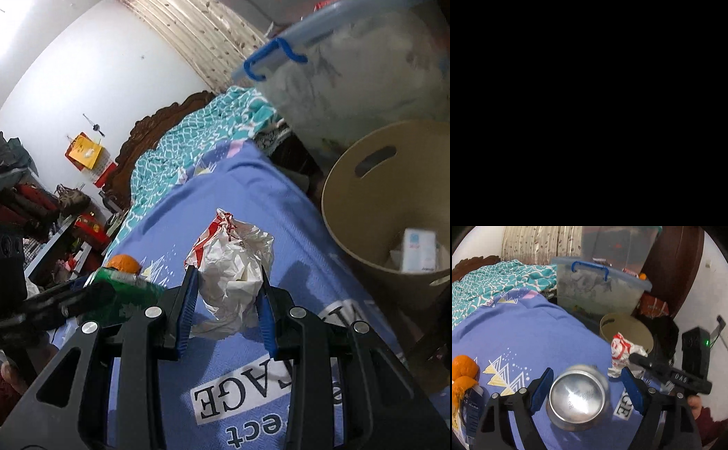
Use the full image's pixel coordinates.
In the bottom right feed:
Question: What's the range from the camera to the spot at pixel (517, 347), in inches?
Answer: It's about 8.6 inches away.

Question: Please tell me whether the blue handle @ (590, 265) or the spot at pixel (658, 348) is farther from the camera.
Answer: Farther: the spot at pixel (658, 348)

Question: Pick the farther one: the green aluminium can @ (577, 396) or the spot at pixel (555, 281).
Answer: The spot at pixel (555, 281) is more distant.

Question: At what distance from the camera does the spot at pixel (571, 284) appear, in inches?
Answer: Depth: 17.5 inches.

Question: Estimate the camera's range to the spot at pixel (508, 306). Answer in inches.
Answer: I'd say 12.7 inches.

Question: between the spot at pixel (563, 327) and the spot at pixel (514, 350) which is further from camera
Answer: That's the spot at pixel (563, 327).

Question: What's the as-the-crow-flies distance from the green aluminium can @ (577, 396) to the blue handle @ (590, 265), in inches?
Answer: Approximately 15.6 inches.

